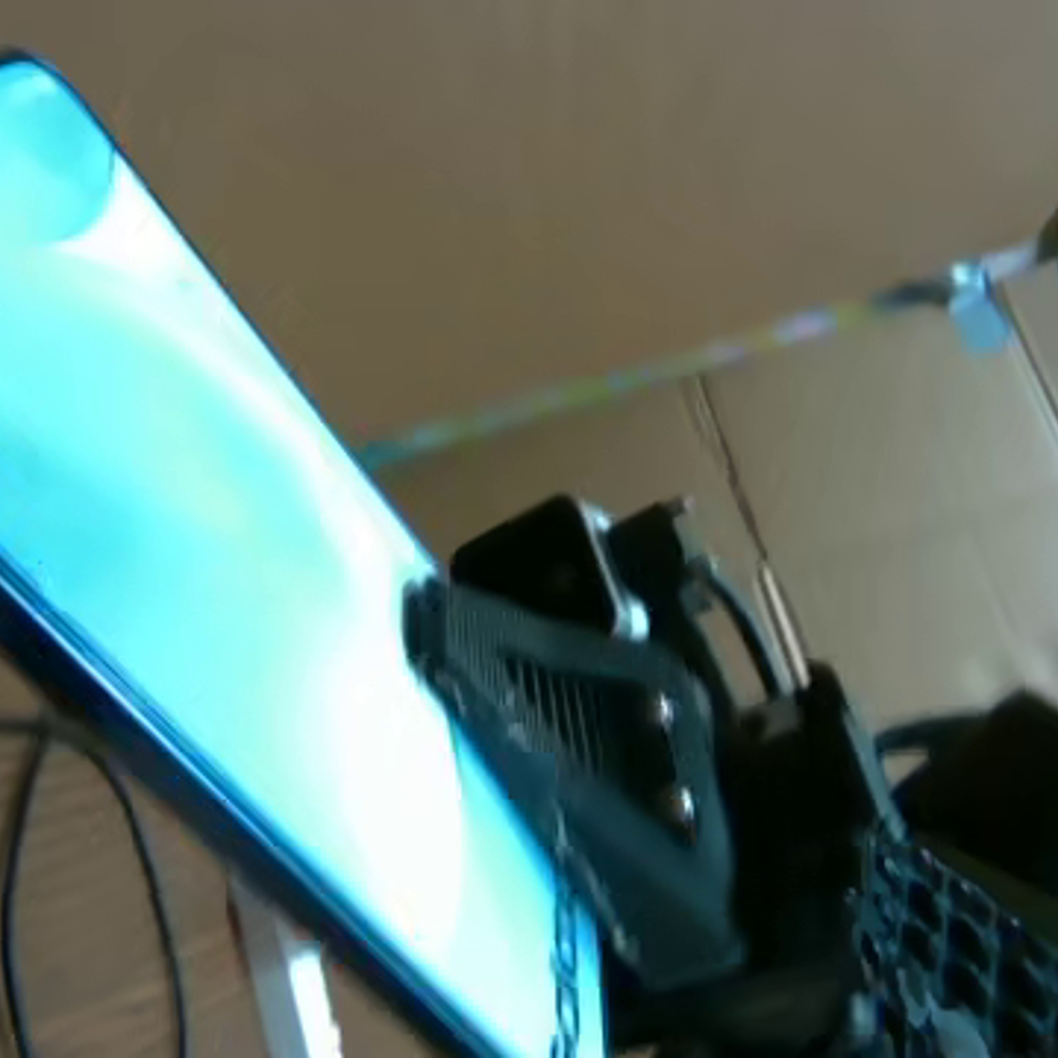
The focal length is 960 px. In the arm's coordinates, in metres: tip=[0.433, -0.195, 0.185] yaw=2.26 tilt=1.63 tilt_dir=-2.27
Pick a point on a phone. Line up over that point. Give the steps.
Phone: at (63, 501)
Where the gripper would land: (303, 898)
Offset right in the picture ~ -0.045 m
Offset up in the picture ~ 0.006 m
Picture right, in the arm's axes = (cos(yaw), sin(yaw)) = (cos(2.26), sin(2.26)) = (-0.636, 0.772)
Picture up, in the arm's axes = (-sin(yaw), cos(yaw)) = (-0.772, -0.636)
Move = offset right * picture right + offset up * picture up = -0.045 * (-0.636, 0.772) + 0.006 * (-0.772, -0.636) = (0.024, -0.039) m
Goal = tip + move = (0.433, -0.195) + (0.024, -0.039) = (0.457, -0.234) m
Distance to move = sqrt(0.024**2 + (-0.039)**2) = 0.046 m
Lined up before the move (within 0.02 m)? 0.046 >= 0.02, so no
